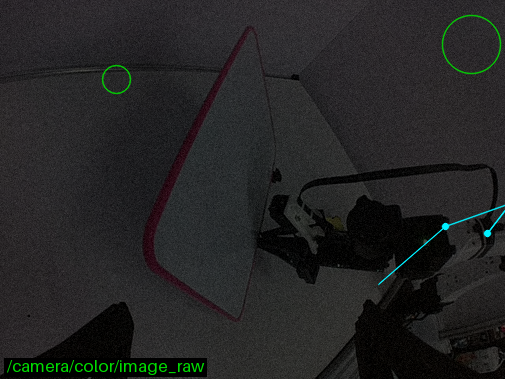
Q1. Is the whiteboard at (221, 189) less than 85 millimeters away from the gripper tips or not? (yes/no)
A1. no

